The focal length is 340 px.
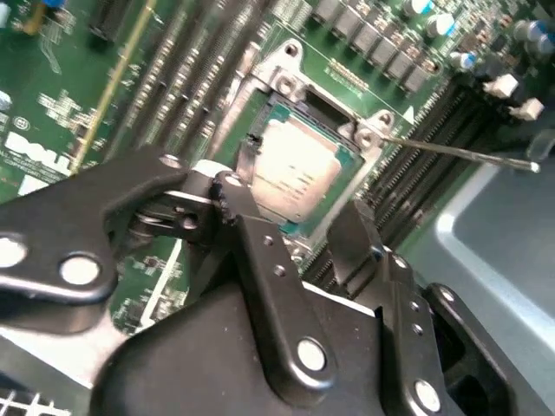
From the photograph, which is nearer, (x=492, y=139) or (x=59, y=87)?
(x=59, y=87)

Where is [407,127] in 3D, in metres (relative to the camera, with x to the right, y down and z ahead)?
(0.065, -0.039, 0.170)

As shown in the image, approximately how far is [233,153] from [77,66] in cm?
7.3

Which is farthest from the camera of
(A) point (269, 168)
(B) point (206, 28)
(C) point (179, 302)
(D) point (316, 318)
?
(C) point (179, 302)

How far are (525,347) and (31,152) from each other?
0.219 m

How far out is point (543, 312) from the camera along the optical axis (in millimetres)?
131

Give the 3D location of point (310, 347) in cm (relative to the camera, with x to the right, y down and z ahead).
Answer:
(0.6, 2.6, 6.4)

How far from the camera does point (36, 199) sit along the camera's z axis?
6.7 centimetres

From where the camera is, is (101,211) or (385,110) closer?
(101,211)

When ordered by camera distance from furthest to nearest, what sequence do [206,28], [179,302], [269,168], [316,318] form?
1. [179,302]
2. [269,168]
3. [206,28]
4. [316,318]

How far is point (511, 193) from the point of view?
16.7cm

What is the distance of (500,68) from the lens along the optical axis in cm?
14.8

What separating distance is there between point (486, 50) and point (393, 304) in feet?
0.448

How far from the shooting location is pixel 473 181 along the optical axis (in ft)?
0.613

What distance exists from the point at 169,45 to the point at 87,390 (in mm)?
129

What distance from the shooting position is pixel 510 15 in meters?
0.154

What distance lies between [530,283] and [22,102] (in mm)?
224

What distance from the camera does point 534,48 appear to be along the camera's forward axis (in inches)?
6.18

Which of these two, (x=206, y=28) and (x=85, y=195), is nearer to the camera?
(x=85, y=195)

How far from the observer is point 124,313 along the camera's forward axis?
19.4 centimetres

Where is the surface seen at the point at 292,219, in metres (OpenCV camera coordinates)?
(0.008, 0.007, 0.174)

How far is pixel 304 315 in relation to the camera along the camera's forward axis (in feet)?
0.231

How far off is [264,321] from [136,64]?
4.87 inches
